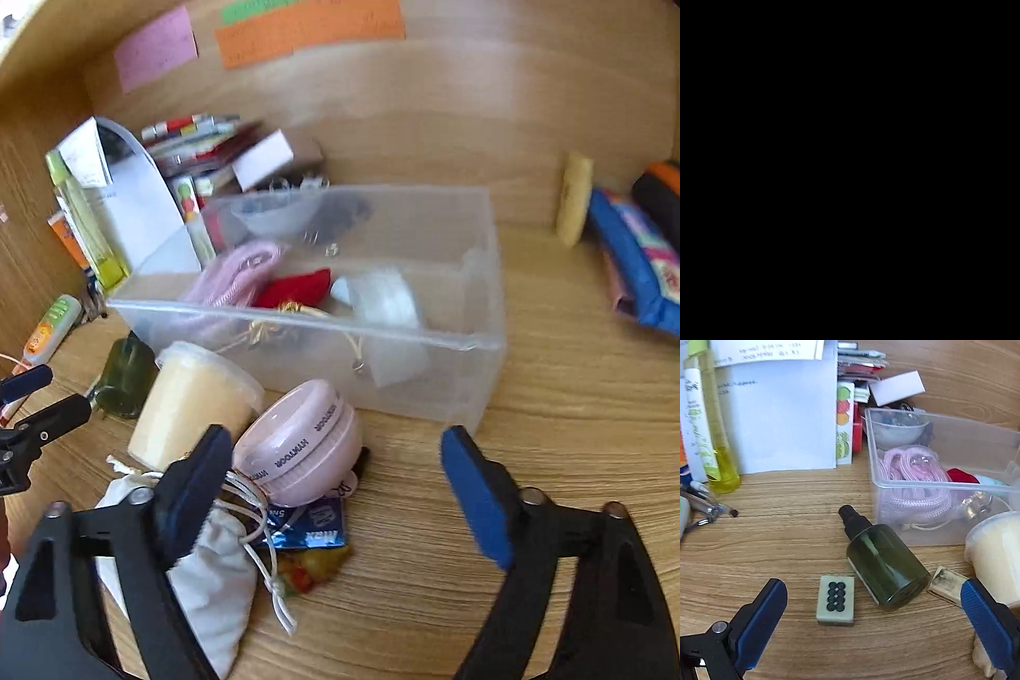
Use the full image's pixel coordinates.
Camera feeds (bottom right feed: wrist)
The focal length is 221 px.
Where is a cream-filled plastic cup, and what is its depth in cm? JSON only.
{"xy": [1007, 558], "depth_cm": 12.5}
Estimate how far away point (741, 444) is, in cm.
22.8
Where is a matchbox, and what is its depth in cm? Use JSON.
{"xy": [948, 585], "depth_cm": 15.9}
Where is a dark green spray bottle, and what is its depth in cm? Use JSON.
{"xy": [883, 561], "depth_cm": 13.8}
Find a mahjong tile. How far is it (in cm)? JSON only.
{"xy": [835, 599], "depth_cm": 13.9}
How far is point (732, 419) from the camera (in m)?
0.204
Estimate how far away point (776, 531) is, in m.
0.195
